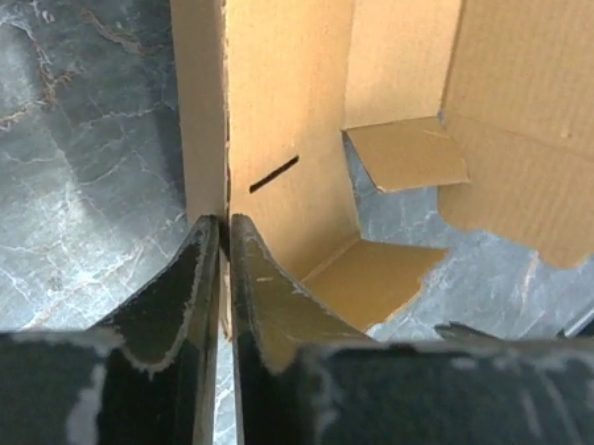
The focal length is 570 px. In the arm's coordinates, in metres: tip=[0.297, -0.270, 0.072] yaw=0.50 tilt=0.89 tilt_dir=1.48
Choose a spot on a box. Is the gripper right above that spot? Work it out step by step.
Box: at (491, 5)
Where the gripper would land: (123, 183)
Gap right in the image ≈ 0.146 m
Gap up in the image ≈ 0.063 m
Image right, in the arm's axes = (cos(yaw), sin(yaw)) = (cos(0.50), sin(0.50)) = (0.878, 0.479)
Image up, in the arm's axes = (-sin(yaw), cos(yaw)) = (-0.479, 0.878)
Move = gap right × image right + gap up × image up = 0.146 × (0.878, 0.479) + 0.063 × (-0.479, 0.878) = (0.098, 0.125) m
New position = tip + move = (0.297, -0.270) + (0.098, 0.125) = (0.395, -0.145) m
Distance to move = √(0.098² + 0.125²) = 0.159 m
Lined up (within 0.02 m)? 0.159 ≥ 0.02, so no
